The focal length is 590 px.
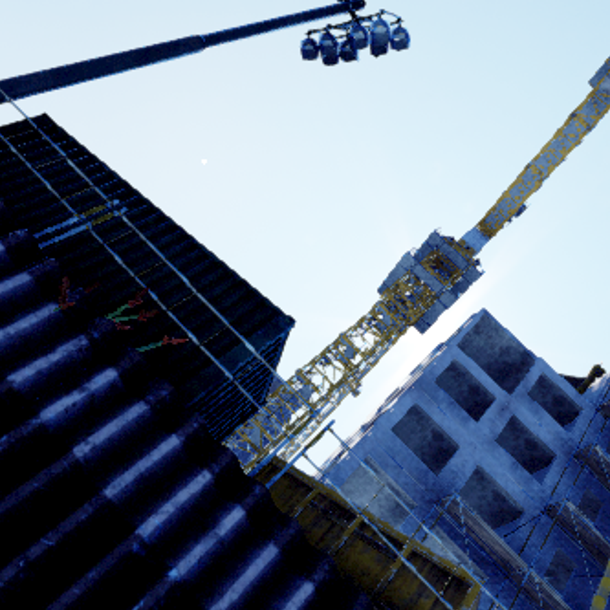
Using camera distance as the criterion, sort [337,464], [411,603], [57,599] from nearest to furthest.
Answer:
1. [57,599]
2. [411,603]
3. [337,464]

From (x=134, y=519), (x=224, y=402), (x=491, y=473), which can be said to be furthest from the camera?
(x=491, y=473)

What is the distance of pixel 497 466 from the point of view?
27246mm

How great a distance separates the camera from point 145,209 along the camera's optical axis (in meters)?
9.67

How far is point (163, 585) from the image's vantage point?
5357 millimetres

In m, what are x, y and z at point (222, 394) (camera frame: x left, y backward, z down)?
(1.21, -8.71, 1.34)

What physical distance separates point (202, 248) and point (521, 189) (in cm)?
4929

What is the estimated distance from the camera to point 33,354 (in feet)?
20.6

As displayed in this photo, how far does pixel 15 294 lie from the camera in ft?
21.4

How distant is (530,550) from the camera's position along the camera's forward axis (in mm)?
25304

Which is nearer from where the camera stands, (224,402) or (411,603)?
(411,603)

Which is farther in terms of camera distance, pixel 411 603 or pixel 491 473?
pixel 491 473

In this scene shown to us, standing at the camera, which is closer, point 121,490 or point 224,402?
point 121,490

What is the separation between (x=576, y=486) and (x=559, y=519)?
2838 millimetres

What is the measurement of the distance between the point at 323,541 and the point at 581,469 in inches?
895

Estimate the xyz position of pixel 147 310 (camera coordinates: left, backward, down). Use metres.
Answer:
(2.22, -8.38, 0.09)

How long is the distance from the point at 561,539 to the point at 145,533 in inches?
1020

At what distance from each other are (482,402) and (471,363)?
7.75ft

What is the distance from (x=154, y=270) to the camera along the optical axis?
891 cm

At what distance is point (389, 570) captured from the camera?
24.9ft

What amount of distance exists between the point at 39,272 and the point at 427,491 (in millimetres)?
21963

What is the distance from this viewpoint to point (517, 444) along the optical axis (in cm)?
3086

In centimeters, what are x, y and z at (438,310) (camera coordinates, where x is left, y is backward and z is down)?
(-1129, -4898, 54)
